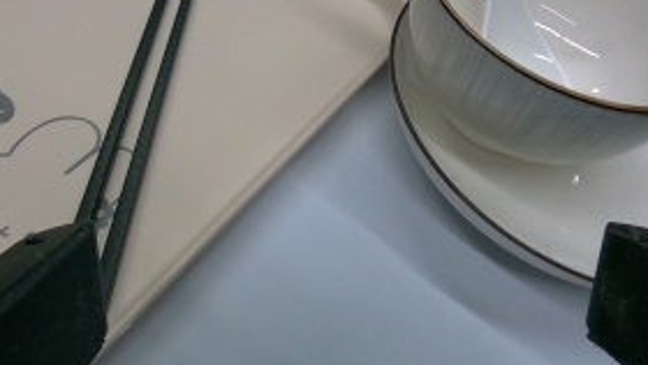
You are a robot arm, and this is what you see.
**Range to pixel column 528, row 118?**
approx. 0.170 meters

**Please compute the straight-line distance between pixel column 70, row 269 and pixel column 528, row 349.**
approx. 0.170 meters

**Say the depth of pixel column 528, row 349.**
approx. 0.189 meters

